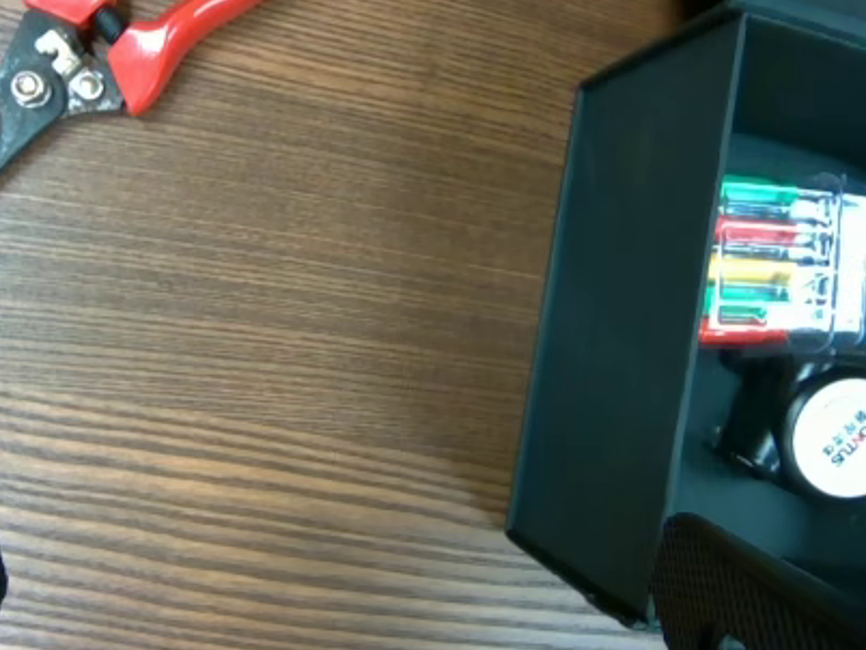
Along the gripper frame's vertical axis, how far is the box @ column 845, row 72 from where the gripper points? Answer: 4.0cm up
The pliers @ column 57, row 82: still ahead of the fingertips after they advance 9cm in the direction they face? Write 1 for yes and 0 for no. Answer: 1
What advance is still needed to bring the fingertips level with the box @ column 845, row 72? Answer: 16.1cm
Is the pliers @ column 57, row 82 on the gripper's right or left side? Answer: left
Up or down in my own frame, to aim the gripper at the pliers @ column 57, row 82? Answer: up
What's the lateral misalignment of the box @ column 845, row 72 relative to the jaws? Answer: 16.5cm to the right
